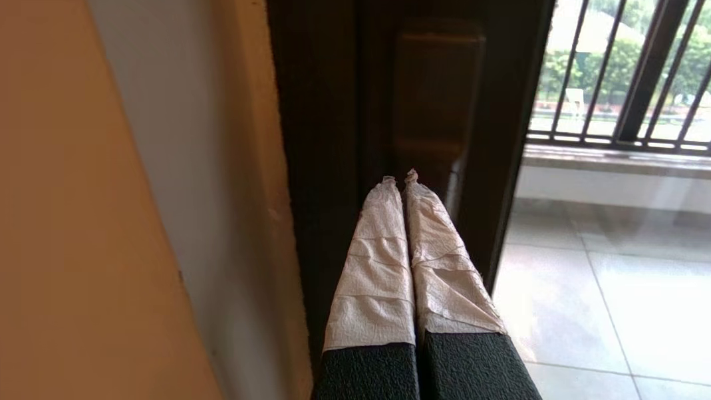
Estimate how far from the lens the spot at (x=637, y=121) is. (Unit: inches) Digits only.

69

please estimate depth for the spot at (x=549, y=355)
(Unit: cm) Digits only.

130

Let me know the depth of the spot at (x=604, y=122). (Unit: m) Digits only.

1.79

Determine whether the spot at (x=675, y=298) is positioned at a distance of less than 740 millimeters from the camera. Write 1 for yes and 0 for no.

0

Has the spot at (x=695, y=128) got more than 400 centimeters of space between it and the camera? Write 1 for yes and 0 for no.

0

